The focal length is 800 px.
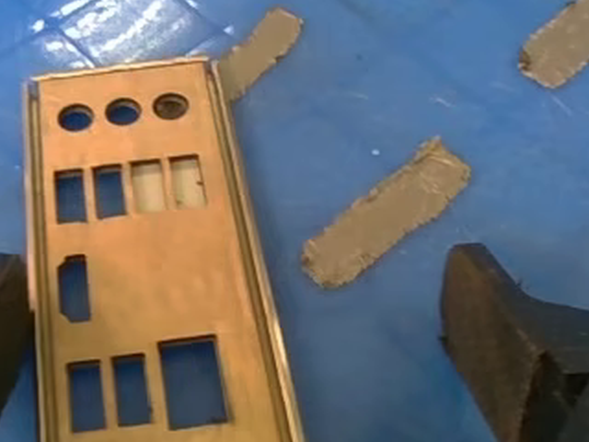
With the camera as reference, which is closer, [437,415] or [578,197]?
[437,415]

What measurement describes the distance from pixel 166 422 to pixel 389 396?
0.156ft

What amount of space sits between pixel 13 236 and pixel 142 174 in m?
0.034

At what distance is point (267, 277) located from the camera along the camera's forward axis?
177 mm

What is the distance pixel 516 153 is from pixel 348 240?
0.050 m

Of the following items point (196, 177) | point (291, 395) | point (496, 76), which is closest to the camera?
point (291, 395)

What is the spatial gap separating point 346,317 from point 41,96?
94 mm

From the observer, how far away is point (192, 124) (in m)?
0.198

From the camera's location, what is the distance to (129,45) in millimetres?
216

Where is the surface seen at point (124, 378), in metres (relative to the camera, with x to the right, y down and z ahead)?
(-0.036, 0.033, 0.163)

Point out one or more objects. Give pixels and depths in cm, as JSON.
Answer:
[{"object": "punched metal plate", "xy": [155, 334], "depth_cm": 16.7}]

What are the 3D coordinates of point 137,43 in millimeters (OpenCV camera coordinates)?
(-43, -49, 216)

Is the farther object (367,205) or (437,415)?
(367,205)

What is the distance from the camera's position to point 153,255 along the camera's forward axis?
6.98 inches

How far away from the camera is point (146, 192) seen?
0.614ft

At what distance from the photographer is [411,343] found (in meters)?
0.180

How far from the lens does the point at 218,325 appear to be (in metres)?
0.170

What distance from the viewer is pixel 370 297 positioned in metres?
0.185
